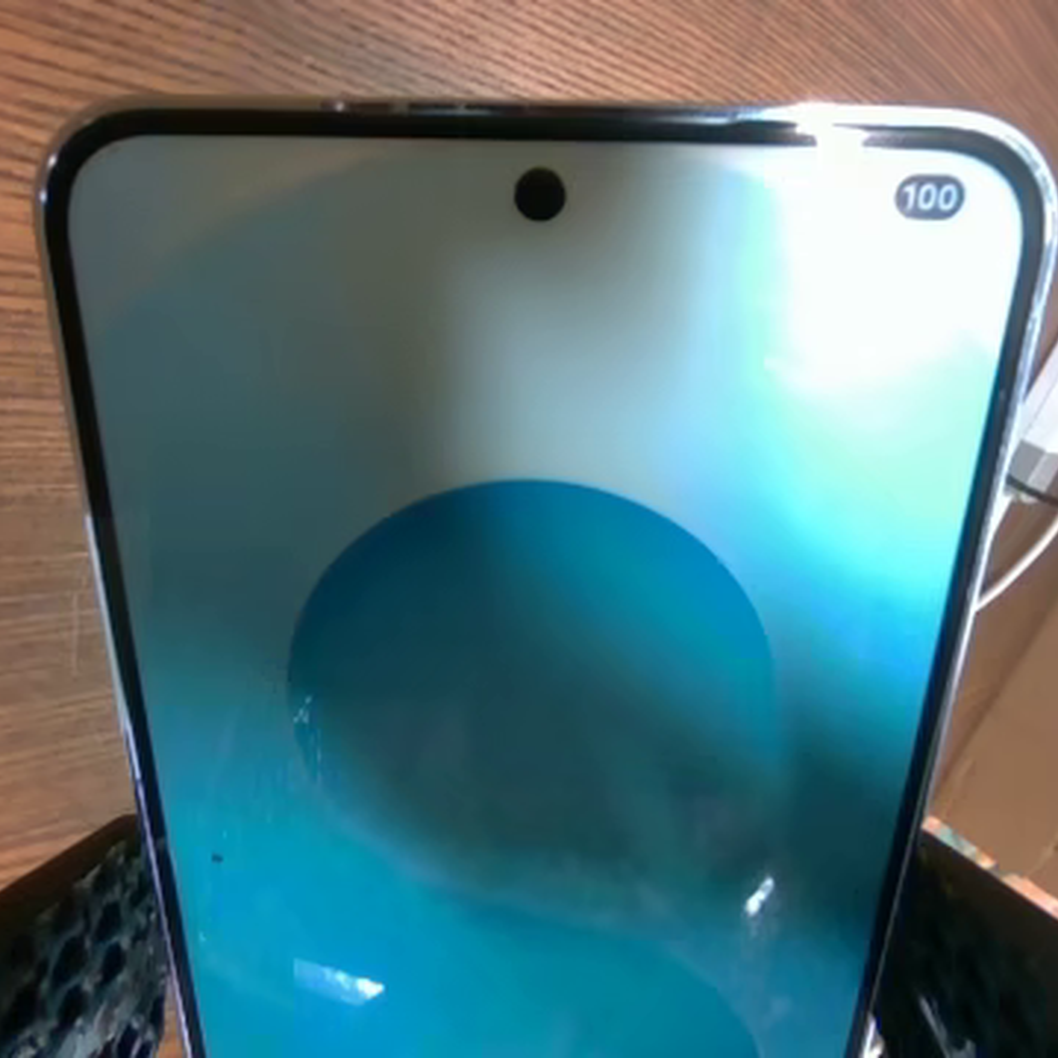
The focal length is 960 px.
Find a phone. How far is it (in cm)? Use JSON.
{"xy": [545, 377], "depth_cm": 6.8}
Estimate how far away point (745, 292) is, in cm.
6.5
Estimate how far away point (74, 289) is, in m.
0.067
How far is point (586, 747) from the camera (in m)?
0.079
